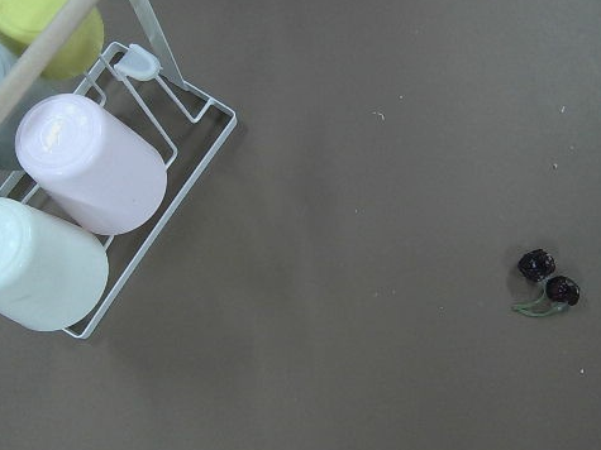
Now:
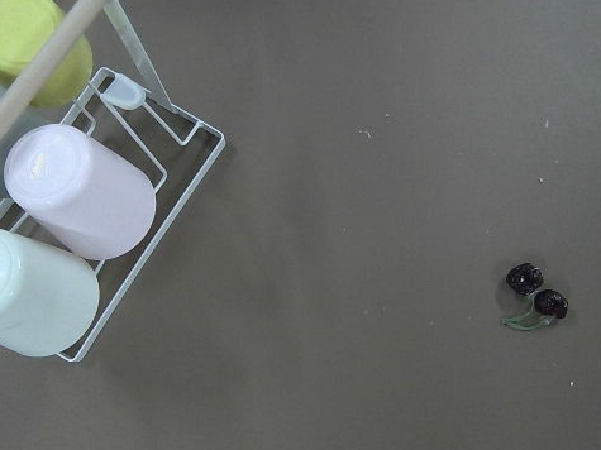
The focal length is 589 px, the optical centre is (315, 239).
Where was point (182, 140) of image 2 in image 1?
[194, 118]
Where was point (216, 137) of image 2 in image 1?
[228, 115]
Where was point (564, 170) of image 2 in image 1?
[580, 156]
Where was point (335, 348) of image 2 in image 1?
[344, 330]
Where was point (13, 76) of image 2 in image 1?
[25, 44]
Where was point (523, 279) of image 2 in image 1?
[535, 266]
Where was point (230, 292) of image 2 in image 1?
[239, 272]
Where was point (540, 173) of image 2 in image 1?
[555, 159]
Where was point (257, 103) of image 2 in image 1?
[270, 81]
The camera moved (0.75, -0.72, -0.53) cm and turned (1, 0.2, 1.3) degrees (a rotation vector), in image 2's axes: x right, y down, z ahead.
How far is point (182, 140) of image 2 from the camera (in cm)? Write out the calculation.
In image 1: (194, 118)
Lens distortion: small
With the camera's turn undone = (194, 118) rotated by (-1, -0.2, -1.3) degrees = (190, 131)
Shift in y = 131 − 140 = -9 px, too small to triangulate
Estimated depth ≈ 52.6 cm
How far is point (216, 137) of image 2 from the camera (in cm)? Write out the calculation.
In image 1: (228, 115)
Lens distortion: small
With the camera's turn undone = (228, 115) rotated by (-1, -0.2, -1.3) degrees = (224, 128)
Shift in y = 128 − 137 = -9 px, too small to triangulate
Estimated depth ≈ 52.7 cm
